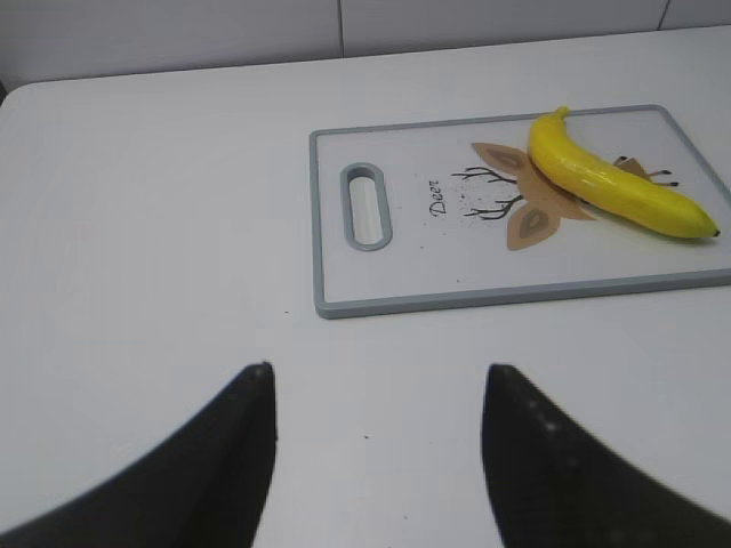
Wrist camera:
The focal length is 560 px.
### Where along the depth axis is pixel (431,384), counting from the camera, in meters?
0.388 m

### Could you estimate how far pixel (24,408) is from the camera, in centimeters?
38.3 cm

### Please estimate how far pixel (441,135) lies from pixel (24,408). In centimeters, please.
42.2 cm

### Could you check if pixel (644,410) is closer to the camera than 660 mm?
yes

